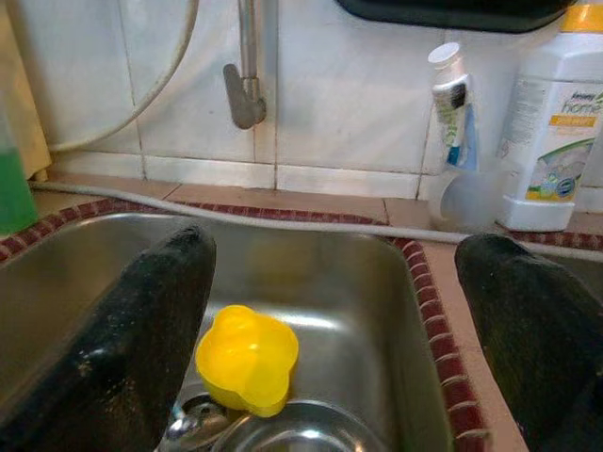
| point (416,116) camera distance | 45.4 cm |
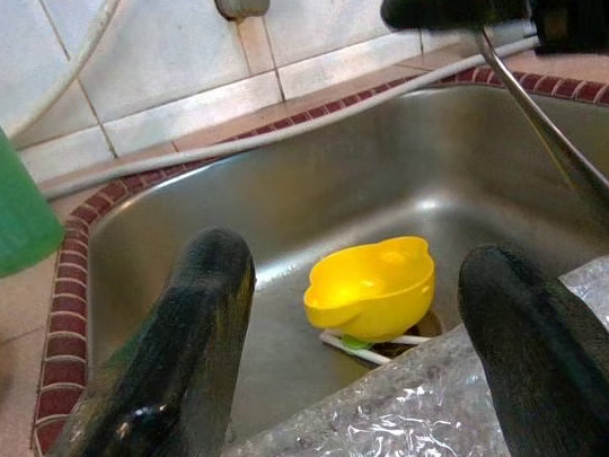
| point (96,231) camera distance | 35.3 cm |
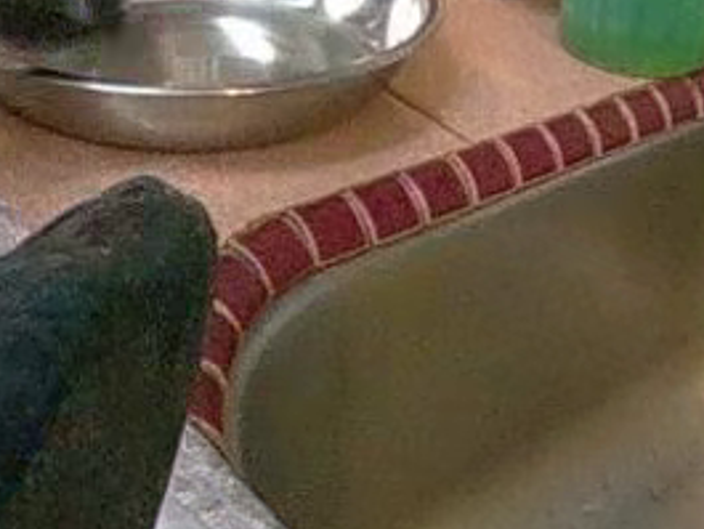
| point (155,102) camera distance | 29.0 cm |
